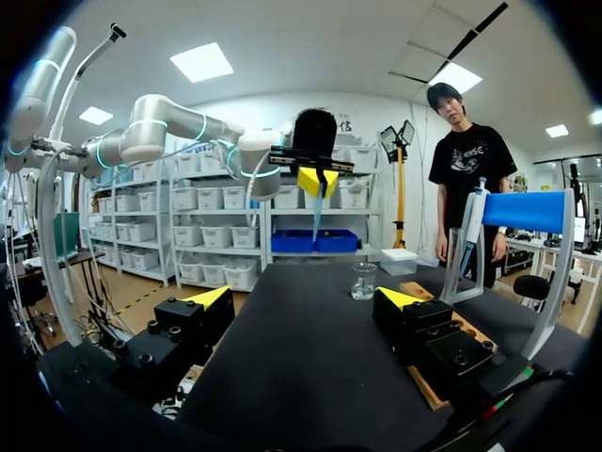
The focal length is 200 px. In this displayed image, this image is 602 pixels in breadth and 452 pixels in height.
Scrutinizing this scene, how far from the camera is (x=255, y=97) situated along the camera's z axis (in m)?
2.377

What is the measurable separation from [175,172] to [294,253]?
1714mm

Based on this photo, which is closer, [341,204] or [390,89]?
[341,204]

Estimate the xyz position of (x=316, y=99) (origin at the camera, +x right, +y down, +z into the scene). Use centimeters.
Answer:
(15.7, -165.4, 236.6)

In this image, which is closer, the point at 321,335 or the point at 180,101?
the point at 321,335

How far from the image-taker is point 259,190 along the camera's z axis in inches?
19.06

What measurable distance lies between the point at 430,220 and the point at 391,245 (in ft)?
2.339

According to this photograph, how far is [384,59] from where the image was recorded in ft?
5.091

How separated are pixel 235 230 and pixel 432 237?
8.506 feet

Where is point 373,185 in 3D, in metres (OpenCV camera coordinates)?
(0.821, -0.418, 2.250)

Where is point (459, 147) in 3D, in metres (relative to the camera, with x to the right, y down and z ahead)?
(0.790, -0.371, 0.737)

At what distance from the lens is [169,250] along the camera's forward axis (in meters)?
2.215

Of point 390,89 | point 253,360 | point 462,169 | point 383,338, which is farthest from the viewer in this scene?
point 390,89

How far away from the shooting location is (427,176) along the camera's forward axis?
239.9 centimetres

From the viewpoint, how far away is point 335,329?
33.9cm

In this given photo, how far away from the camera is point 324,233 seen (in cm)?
226.9

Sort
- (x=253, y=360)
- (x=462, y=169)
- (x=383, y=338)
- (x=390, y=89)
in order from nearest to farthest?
(x=253, y=360), (x=383, y=338), (x=462, y=169), (x=390, y=89)

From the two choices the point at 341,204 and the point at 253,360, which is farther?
the point at 341,204

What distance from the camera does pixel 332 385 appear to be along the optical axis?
0.194 m

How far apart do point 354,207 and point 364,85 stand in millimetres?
1731

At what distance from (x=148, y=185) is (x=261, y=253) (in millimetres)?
2069

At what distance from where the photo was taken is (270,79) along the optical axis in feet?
6.810

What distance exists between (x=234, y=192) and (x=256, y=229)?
17.65 inches
